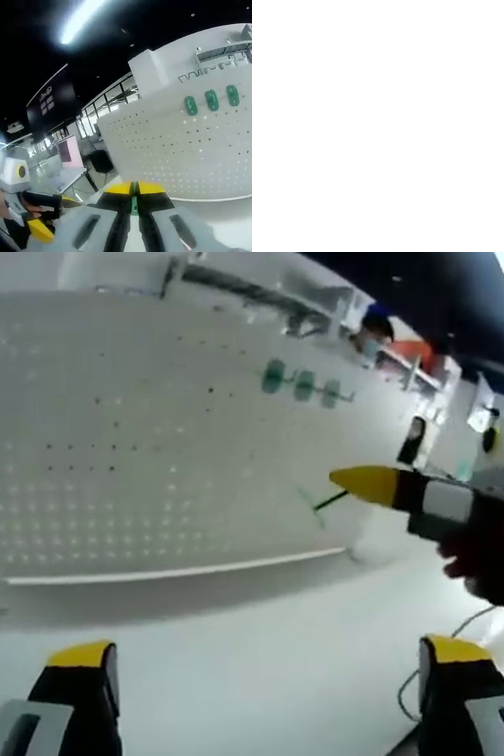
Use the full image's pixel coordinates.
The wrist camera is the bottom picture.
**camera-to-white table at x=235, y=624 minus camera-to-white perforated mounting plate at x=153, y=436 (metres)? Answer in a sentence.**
The depth offset of the white table at x=235, y=624 relative to the white perforated mounting plate at x=153, y=436 is 0.069 m.

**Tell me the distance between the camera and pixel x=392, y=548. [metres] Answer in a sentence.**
Relative to the camera, pixel x=392, y=548 sits at a depth of 0.708 m.

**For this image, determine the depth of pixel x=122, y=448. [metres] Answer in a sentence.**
The estimated depth of pixel x=122, y=448 from the camera is 0.299 m.

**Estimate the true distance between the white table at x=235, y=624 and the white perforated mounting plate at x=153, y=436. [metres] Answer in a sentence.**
The straight-line distance between the white table at x=235, y=624 and the white perforated mounting plate at x=153, y=436 is 0.269 m.

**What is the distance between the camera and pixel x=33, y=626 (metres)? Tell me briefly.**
The image puts pixel x=33, y=626 at a depth of 0.263 m.

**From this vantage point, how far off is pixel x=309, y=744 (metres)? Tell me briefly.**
The scene depth at pixel x=309, y=744 is 0.234 m.

